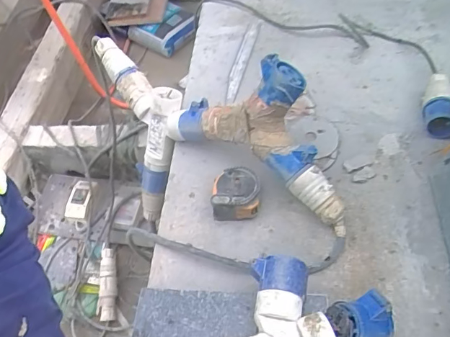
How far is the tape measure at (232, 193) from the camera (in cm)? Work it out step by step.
Edges: (235, 166), (235, 220)
Actual span: about 7.6 cm
Span in pixels = 220 - 166 = 54 px
Focal length: about 420 px
Distance from the camera = focal length * actual span / span in pixels = 420 * 7.6 / 54 = 59.1 cm
